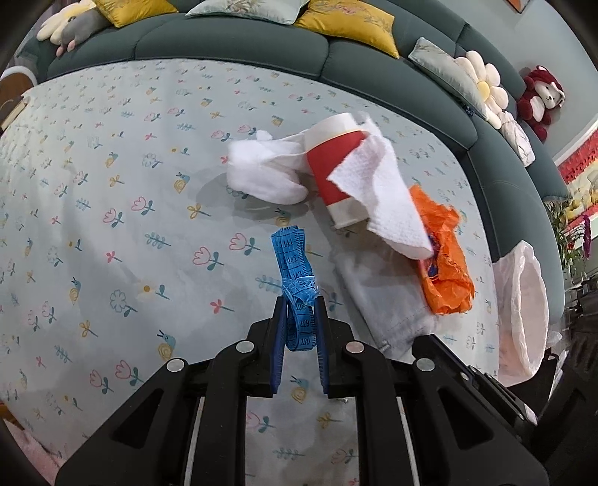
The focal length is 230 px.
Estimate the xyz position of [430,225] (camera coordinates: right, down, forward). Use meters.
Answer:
(0.139, -0.019, 0.217)

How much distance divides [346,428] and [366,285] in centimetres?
12.2

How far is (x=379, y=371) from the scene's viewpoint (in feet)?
0.21

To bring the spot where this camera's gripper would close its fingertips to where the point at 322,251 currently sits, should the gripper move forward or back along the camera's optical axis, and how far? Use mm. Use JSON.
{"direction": "forward", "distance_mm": 61}

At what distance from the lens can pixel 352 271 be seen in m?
0.19

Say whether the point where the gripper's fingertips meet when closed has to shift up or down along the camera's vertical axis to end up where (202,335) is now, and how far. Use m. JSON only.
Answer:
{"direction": "down", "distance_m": 0.028}

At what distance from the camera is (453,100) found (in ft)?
2.22

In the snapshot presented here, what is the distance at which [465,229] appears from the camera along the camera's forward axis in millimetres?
267

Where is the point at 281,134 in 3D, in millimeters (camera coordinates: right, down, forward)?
(-20, -122, 237)

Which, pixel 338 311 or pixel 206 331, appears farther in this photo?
pixel 338 311

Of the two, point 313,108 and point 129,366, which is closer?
point 129,366

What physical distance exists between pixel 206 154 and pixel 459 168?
0.42 m

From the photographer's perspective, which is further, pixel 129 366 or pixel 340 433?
pixel 340 433

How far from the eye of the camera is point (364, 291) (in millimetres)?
180

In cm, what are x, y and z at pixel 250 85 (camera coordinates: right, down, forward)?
(-7.0, -22.5, 26.8)

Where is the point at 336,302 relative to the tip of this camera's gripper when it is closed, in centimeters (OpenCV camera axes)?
(3.0, 1.2, 4.6)

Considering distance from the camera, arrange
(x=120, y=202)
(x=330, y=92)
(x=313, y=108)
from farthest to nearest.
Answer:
(x=330, y=92)
(x=313, y=108)
(x=120, y=202)

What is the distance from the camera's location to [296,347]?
11.7cm

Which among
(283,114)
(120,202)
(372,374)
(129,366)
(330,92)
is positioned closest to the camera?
(372,374)

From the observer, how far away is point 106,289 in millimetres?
127

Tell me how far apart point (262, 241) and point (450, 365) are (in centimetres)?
16.6

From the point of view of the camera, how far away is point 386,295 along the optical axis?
17.8cm

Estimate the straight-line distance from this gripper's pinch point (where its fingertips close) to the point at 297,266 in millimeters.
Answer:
21

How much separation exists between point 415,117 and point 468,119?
327 mm

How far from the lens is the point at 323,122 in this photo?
166mm

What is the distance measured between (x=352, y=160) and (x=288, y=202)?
0.208 ft

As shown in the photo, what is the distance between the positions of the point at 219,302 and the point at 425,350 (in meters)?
0.15
